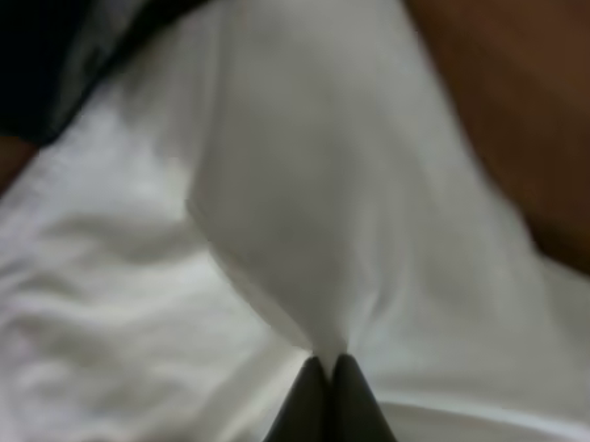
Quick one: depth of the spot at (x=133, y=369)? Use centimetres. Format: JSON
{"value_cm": 17.4}
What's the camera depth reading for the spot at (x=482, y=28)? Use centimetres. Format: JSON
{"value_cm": 19.0}
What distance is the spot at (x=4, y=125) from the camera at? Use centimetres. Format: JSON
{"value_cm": 13.2}
